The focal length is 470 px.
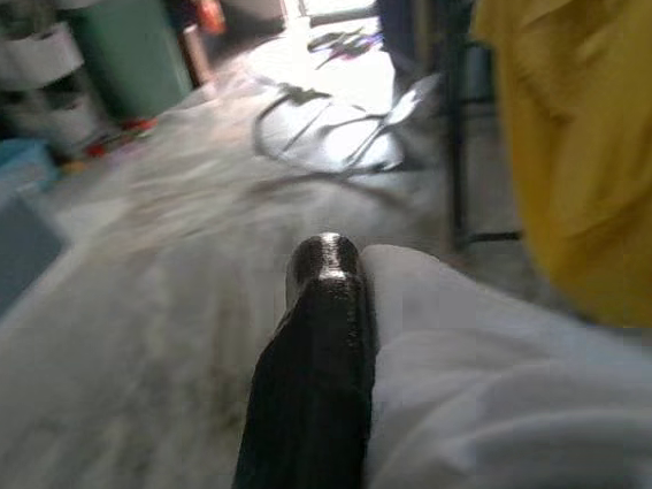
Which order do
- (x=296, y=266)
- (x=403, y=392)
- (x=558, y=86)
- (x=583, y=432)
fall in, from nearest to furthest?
(x=583, y=432) → (x=403, y=392) → (x=296, y=266) → (x=558, y=86)

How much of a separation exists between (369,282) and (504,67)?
2.100 ft

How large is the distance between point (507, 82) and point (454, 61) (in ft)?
1.141

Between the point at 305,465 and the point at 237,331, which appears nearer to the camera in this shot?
the point at 305,465

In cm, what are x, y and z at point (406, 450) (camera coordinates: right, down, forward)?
(1.1, 2.8, 6.4)

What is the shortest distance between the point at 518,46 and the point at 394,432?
0.630m

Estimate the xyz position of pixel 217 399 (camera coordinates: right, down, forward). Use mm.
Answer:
(-215, 308, 936)

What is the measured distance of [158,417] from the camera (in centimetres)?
93.0

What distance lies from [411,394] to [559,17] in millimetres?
591

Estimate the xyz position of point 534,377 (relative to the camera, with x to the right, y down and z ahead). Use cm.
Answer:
(2.7, 1.8, 6.1)

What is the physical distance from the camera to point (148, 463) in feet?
2.858

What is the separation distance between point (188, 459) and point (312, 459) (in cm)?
90.5

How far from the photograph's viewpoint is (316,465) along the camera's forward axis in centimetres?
7.0

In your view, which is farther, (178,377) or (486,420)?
(178,377)

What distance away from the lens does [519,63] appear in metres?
0.592

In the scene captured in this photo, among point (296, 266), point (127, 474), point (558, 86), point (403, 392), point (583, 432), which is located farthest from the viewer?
point (127, 474)

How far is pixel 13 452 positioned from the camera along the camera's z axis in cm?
92.9

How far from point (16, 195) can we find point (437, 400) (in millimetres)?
305

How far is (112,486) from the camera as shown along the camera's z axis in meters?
0.853

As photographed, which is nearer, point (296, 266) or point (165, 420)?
point (296, 266)

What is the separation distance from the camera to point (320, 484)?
7.2 cm

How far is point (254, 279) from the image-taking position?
117.0cm

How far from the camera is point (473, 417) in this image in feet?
0.200
